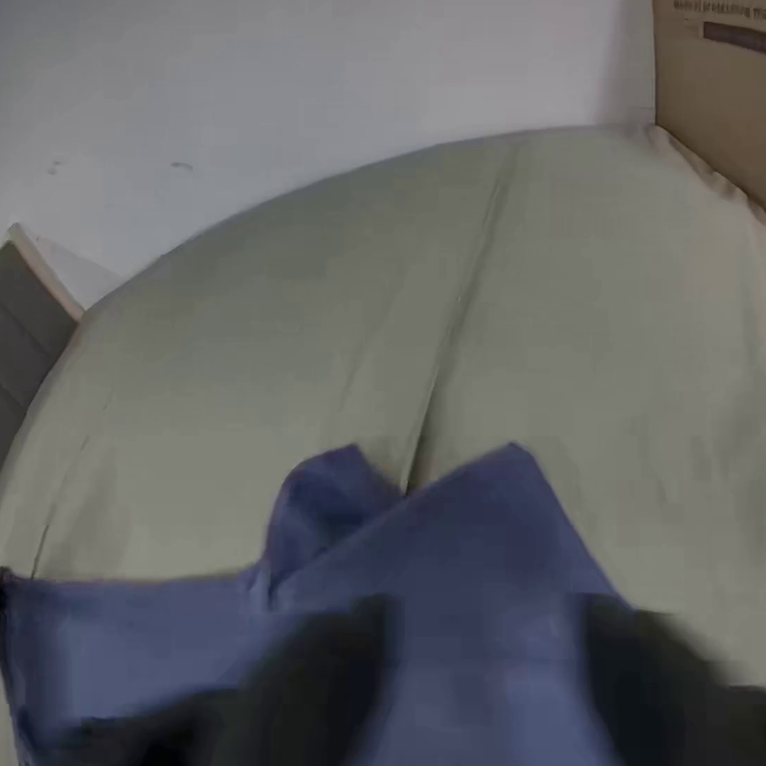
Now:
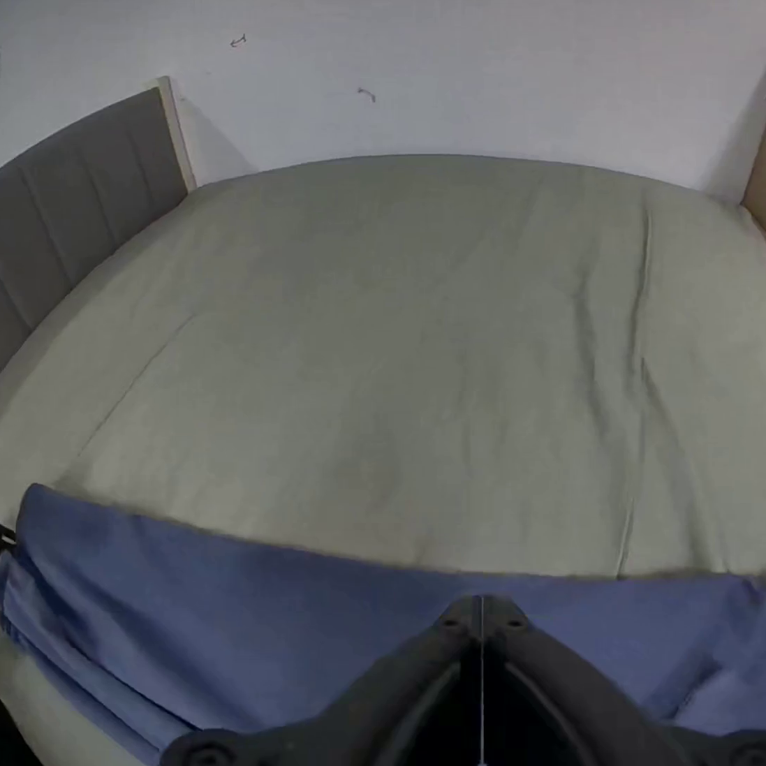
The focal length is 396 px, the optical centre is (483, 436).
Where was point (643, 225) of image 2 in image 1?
[487, 217]
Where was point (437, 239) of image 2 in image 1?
[209, 367]
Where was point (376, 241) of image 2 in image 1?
[161, 390]
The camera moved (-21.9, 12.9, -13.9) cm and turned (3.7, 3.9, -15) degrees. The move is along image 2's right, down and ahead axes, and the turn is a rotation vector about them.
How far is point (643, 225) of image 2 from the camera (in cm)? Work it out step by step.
Same point in image 1: (487, 217)
Lens distortion: too large to triangulate
Depth by eye: about 54.1 cm
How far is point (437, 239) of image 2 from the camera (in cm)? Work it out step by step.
Same point in image 1: (209, 367)
Lens distortion: too large to triangulate
Depth by eye: about 46.7 cm
